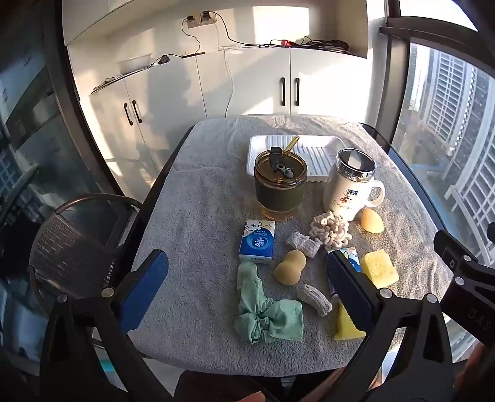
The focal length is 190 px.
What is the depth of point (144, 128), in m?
0.854
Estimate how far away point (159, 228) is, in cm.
36.8
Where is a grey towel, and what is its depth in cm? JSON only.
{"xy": [207, 200], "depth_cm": 41.2}
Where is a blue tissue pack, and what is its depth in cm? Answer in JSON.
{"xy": [256, 247], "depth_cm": 29.3}
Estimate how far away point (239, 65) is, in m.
0.641
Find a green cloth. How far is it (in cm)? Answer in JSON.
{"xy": [263, 320], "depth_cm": 20.6}
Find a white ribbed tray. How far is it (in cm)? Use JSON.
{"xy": [318, 151], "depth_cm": 51.3}
